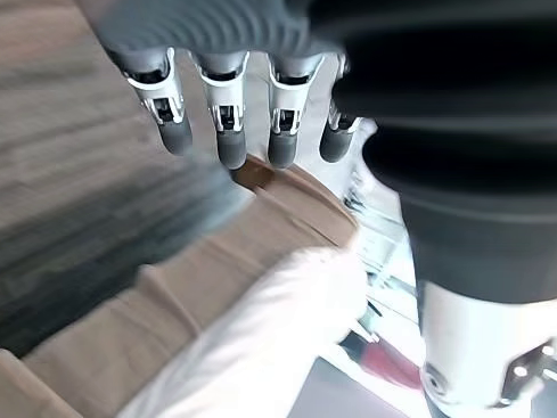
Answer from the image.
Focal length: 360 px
<question>distance from camera to the surface at (245, 302), in centimeters?</question>
<answer>73.0</answer>
<question>Checking: how far is the surface at (85, 342) from my camera right now, in centimeters?</question>
<answer>61.5</answer>
<question>How far is the surface at (153, 46) from where the picture was taken, in centimeters?</question>
<answer>8.7</answer>
<question>What's the depth of the surface at (21, 302) in this frame, in centimeters?</question>
<answer>80.3</answer>
<question>how far behind the surface at (15, 402), depth-wise, is the surface at (310, 257), in centimeters?</question>
<answer>35.6</answer>
<question>Give the depth of the surface at (201, 22) relative to the camera. Answer in centimeters.</question>
<answer>7.5</answer>
<question>how far the surface at (245, 302) from the surface at (153, 46)
Answer in centimeters.</question>
<answer>68.6</answer>
